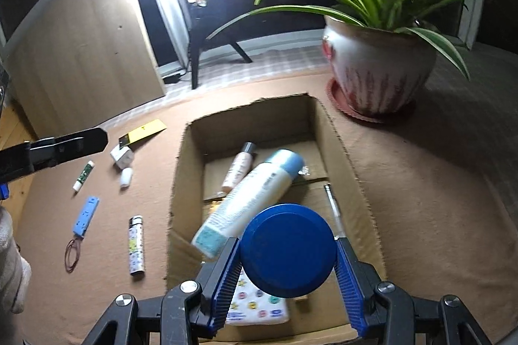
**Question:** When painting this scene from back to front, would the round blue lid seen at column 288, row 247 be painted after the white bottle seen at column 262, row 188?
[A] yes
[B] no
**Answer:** [A] yes

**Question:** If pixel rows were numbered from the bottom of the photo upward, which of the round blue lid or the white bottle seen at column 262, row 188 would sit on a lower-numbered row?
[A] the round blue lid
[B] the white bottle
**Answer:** [A] the round blue lid

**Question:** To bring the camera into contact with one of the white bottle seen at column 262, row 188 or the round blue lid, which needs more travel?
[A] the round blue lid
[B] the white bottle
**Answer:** [B] the white bottle

